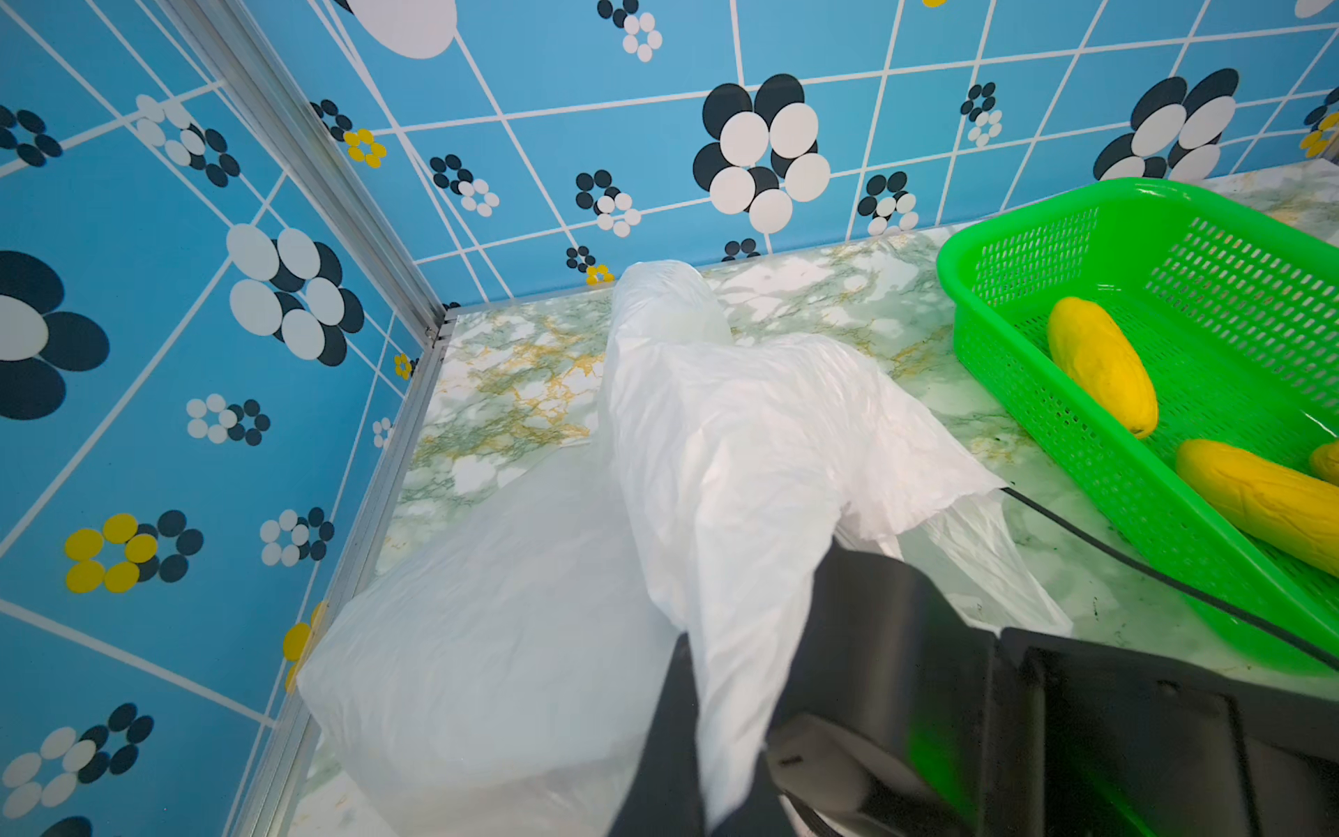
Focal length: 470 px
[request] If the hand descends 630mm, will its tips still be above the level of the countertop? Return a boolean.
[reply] False.
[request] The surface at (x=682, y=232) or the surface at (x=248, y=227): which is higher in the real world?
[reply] The surface at (x=248, y=227).
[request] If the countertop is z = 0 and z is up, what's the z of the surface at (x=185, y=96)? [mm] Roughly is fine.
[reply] About 268mm.
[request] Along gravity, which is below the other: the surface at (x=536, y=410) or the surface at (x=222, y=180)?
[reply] The surface at (x=536, y=410).
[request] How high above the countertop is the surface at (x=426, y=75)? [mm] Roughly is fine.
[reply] About 232mm.
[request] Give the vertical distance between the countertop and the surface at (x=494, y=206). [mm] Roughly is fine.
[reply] About 102mm.
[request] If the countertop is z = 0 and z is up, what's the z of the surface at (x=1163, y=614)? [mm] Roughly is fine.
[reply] About 0mm.
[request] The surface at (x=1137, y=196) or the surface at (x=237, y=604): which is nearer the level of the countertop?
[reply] The surface at (x=237, y=604).
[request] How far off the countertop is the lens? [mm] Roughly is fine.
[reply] About 367mm.
